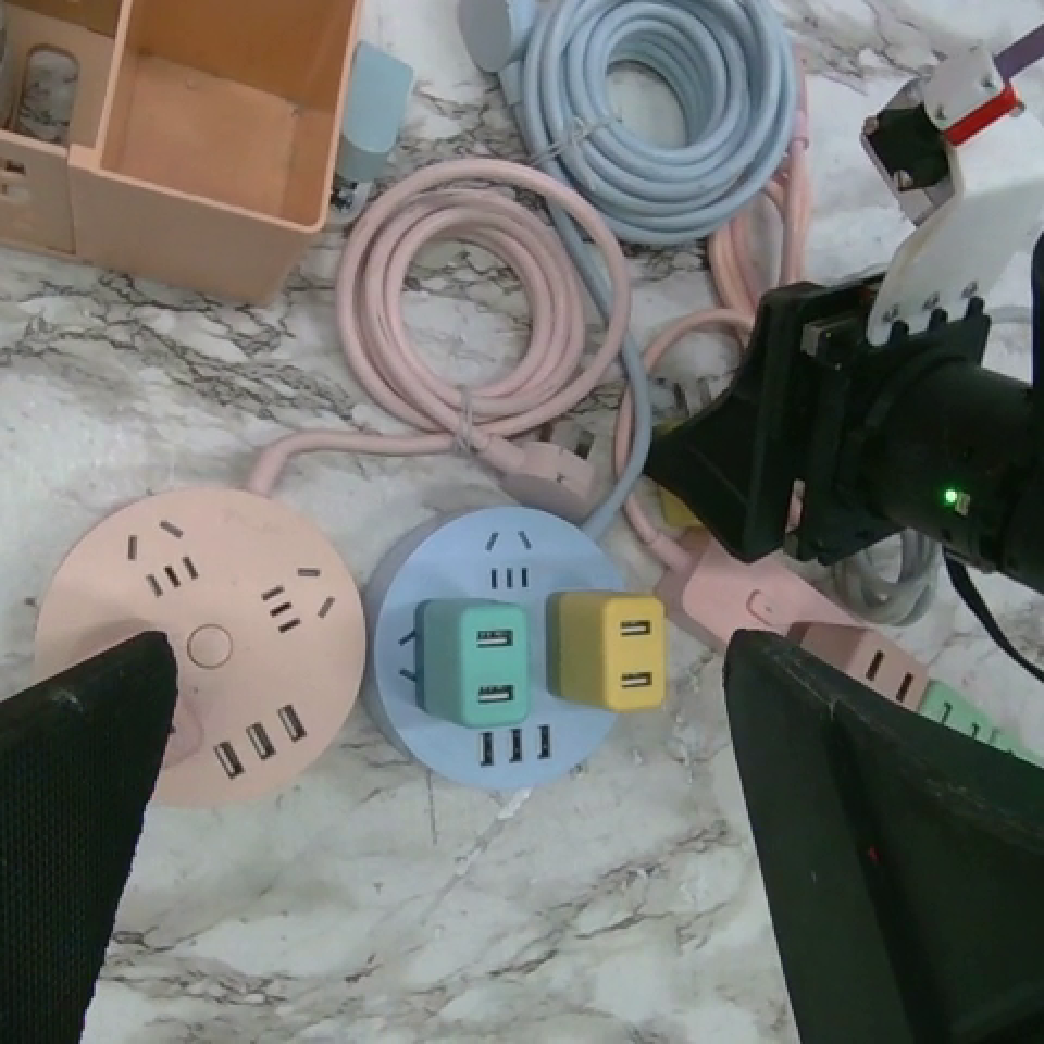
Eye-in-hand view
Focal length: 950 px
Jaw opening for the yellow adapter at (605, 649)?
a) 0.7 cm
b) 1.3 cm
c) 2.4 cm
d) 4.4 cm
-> d) 4.4 cm
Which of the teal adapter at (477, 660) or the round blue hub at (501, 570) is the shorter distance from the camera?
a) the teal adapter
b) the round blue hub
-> a) the teal adapter
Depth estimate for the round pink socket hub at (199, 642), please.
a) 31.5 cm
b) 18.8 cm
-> a) 31.5 cm
